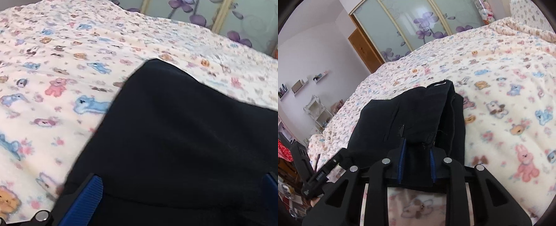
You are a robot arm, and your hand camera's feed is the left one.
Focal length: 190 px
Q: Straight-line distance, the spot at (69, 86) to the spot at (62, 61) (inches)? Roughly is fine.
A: about 4 inches
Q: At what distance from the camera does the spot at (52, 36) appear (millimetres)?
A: about 430 millimetres
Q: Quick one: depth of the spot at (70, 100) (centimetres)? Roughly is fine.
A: about 23 centimetres
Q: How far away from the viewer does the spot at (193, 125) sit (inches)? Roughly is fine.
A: about 7 inches
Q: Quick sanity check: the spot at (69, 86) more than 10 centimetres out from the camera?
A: yes
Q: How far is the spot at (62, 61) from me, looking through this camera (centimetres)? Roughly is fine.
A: about 33 centimetres
